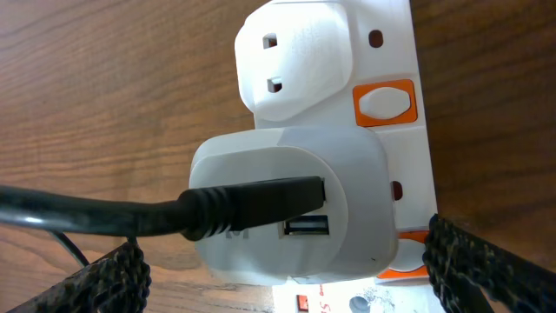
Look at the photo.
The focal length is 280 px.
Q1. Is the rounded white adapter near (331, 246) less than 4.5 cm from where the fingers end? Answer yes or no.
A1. Yes

